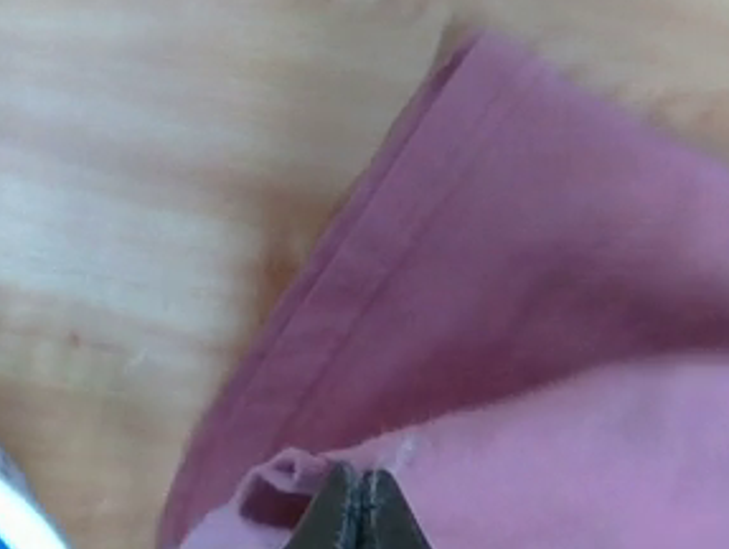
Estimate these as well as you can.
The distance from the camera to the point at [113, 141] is 314 millimetres.
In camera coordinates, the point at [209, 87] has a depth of 316 millimetres.
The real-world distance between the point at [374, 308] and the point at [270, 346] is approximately 37 millimetres.
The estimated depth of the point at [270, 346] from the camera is 334 millimetres.
